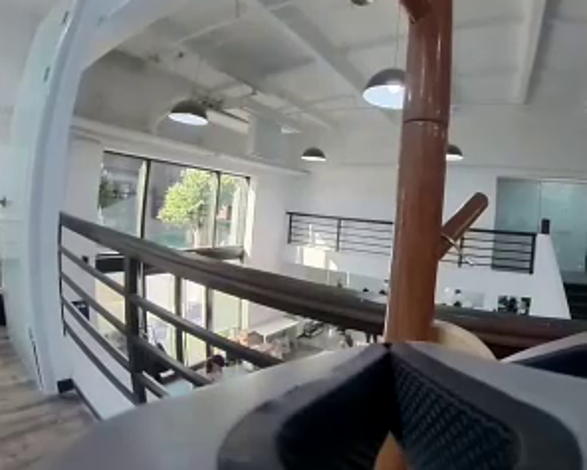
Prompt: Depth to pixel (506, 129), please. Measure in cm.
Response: It's 446cm away.

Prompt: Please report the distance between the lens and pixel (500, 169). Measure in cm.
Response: Its depth is about 464cm.

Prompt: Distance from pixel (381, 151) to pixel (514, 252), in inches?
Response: I'd say 132in.

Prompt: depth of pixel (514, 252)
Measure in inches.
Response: 183in.

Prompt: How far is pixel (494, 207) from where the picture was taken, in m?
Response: Depth: 4.87m.

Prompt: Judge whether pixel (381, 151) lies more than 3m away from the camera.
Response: yes

